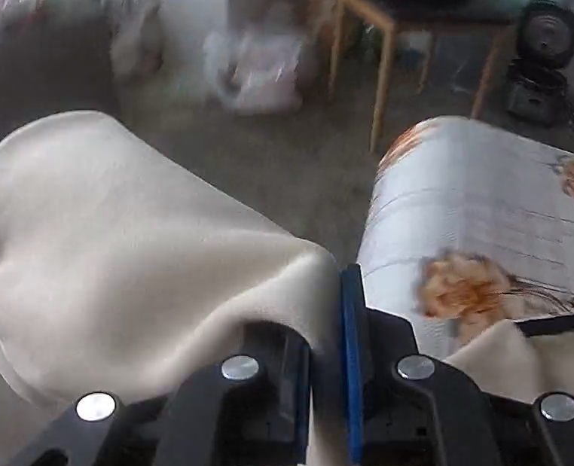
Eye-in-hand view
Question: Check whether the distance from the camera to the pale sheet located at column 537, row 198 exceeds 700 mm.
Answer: no

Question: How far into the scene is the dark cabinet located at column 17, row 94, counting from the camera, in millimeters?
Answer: 997 mm

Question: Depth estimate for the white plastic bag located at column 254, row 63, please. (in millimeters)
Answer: 1367 mm

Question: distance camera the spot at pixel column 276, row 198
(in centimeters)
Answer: 111.6 cm

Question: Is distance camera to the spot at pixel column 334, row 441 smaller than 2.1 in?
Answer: no

